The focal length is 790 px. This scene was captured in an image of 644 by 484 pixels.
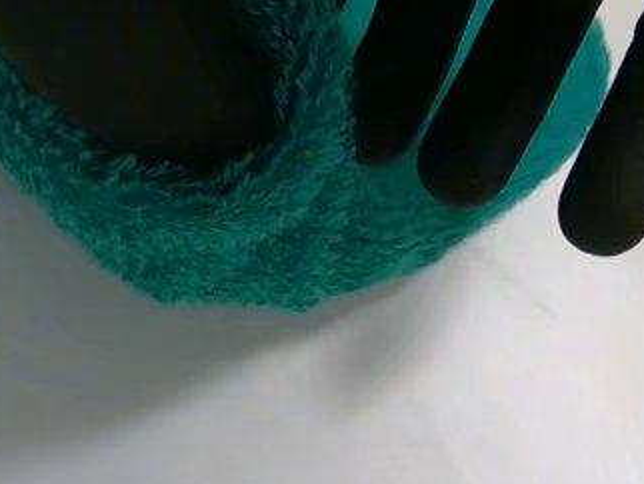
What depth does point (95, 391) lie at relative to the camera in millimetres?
137

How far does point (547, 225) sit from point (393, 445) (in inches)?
4.53

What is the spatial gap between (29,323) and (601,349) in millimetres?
177

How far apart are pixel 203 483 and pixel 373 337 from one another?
0.188 feet

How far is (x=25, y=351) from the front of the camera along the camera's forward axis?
133 mm

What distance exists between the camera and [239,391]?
0.505 ft

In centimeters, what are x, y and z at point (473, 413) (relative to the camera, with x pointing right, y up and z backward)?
(3.7, -4.2, -19.4)

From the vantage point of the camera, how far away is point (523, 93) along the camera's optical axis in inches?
5.02

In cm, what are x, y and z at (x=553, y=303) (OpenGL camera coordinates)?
(7.1, -1.9, -23.9)

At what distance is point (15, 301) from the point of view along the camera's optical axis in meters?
0.136

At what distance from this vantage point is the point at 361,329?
18.2cm

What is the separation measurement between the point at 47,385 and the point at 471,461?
0.330 ft

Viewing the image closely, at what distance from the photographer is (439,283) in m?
0.207

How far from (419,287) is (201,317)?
0.218ft

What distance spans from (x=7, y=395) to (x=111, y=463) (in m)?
0.020

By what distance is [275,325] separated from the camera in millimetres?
166

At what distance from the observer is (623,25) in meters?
0.412

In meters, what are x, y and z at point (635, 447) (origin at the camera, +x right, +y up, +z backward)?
(0.094, -0.062, -0.233)
